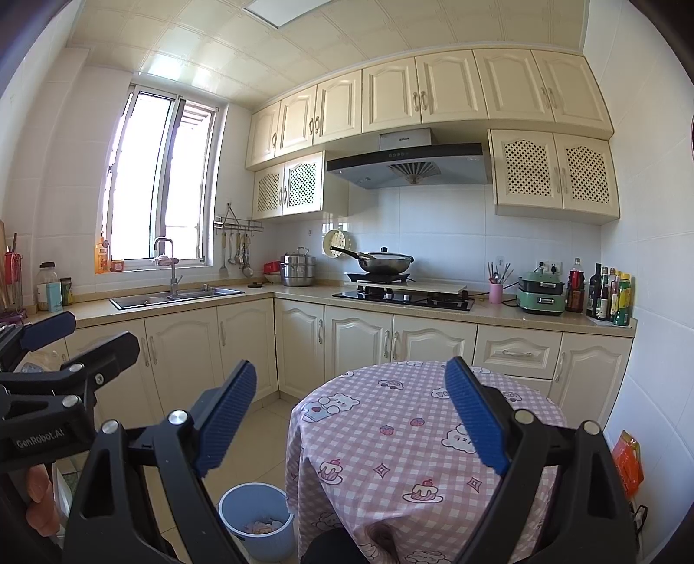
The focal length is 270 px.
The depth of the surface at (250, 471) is 1.01 meters.
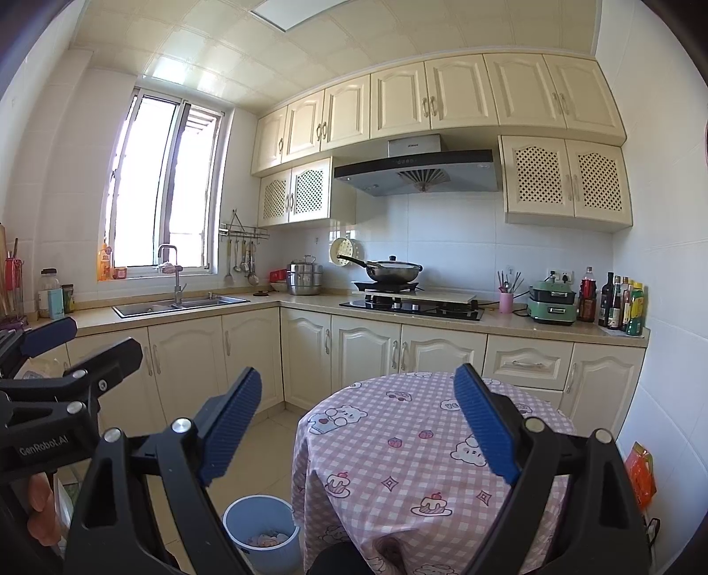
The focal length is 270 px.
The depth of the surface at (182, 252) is 1.72 meters.
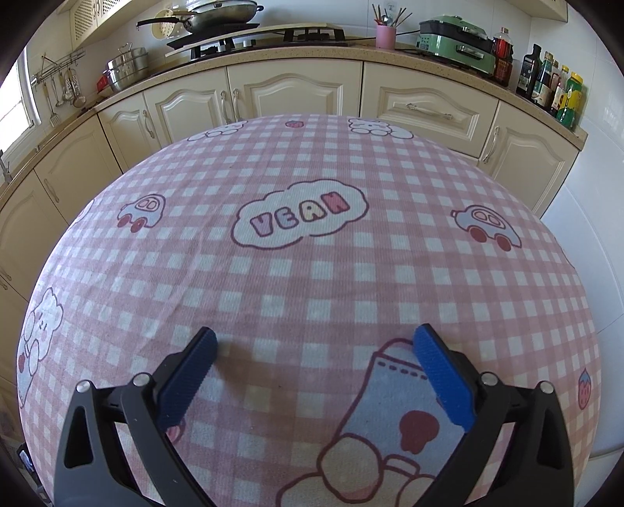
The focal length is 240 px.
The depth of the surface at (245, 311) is 0.12 meters.
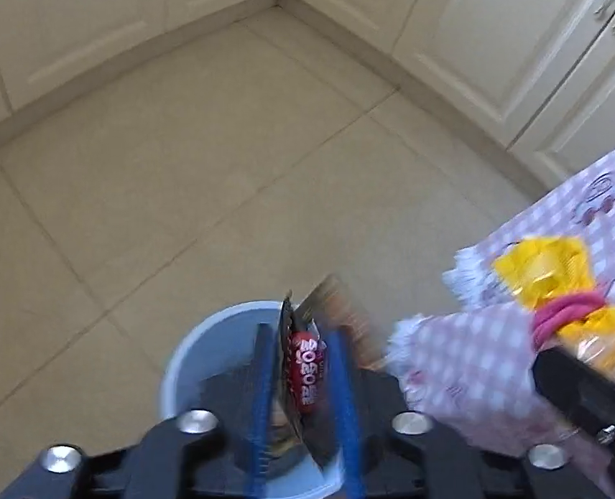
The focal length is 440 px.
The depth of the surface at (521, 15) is 0.80 meters.
